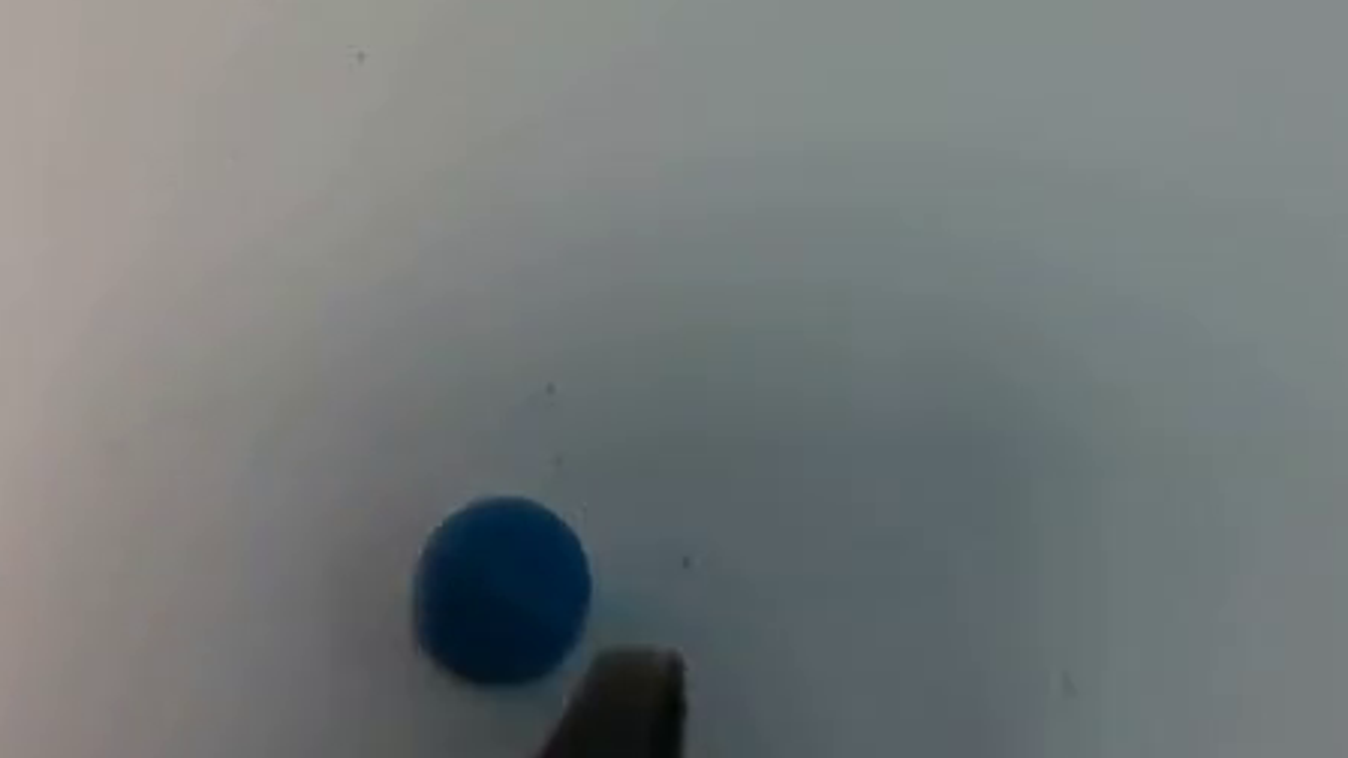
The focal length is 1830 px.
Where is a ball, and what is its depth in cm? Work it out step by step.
Location: (507, 588)
Opposite edges: (502, 497), (502, 687)
Size in pixels = 687 - 497 = 190 px
Actual size ≈ 4.4 cm
Depth = focal length * actual size / size in pixels = 1830 * 4.4 / 190 = 42.4 cm
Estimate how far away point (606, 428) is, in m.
0.484
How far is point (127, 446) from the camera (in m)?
0.481
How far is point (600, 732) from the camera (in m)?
0.101
